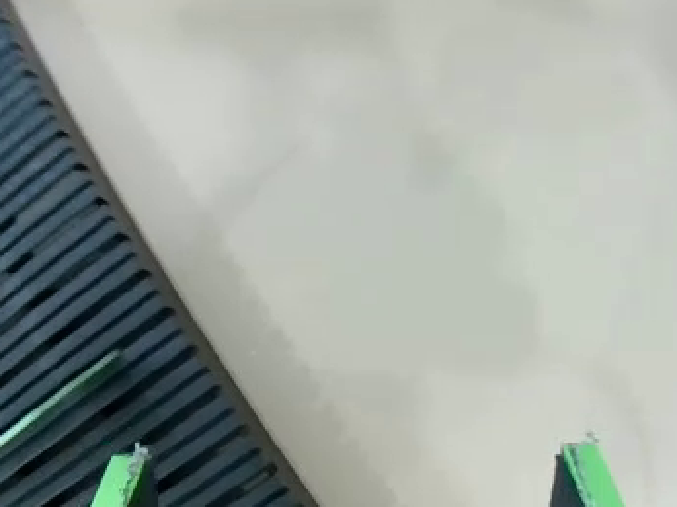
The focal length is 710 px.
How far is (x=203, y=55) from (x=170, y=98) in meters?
0.021

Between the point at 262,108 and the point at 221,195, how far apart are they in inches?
1.44

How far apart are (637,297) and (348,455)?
0.119 meters

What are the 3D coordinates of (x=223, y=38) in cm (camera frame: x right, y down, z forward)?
(-4.6, -8.5, 26.8)

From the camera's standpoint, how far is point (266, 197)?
10.16 inches

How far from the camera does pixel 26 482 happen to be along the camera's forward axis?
0.773 feet

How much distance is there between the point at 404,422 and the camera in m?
0.244

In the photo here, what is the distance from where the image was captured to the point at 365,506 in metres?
0.242

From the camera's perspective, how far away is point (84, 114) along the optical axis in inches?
10.65

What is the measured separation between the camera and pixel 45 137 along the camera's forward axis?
0.250 m

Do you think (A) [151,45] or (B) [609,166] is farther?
(A) [151,45]

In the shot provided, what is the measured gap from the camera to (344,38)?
262mm

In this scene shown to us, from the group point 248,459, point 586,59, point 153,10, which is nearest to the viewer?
point 248,459

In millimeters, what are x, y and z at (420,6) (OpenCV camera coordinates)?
(31, -95, 260)

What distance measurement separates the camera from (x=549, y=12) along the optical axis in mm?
254

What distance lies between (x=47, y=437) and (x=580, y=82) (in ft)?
0.777

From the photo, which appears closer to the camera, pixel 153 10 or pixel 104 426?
pixel 104 426

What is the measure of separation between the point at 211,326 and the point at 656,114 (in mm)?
185

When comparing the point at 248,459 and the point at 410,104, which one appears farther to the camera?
the point at 410,104

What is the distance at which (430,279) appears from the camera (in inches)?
9.78

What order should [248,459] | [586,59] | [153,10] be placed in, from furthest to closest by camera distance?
1. [153,10]
2. [586,59]
3. [248,459]

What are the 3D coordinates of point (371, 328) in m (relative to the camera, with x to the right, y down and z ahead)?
(0.012, 0.027, 0.249)

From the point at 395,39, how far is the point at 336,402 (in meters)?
0.136
